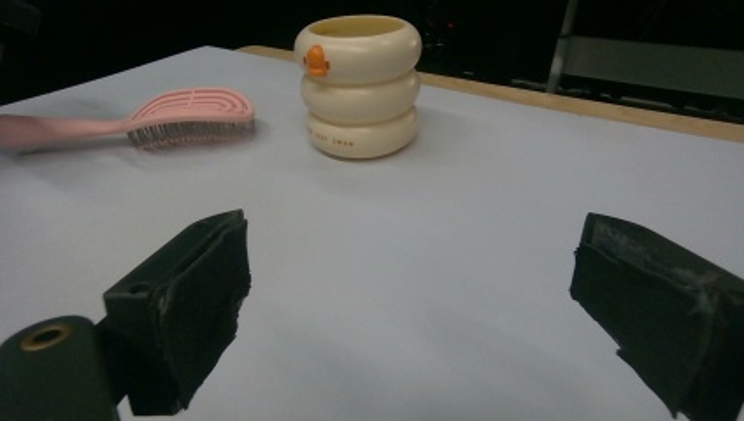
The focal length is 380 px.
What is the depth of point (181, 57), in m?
0.613
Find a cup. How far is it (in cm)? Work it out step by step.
Position in the image: (360, 83)
Opposite edges: (300, 86), (418, 86)
Size in pixels = 418 − 300 = 118 px
Physical size ≈ 9.5 cm
Distance = focal length × physical size ÷ size in pixels = 380 × 9.5 ÷ 118 = 30.6 cm
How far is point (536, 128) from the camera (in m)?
0.363
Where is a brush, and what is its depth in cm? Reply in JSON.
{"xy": [188, 109], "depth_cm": 34.9}
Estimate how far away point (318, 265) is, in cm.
23.1
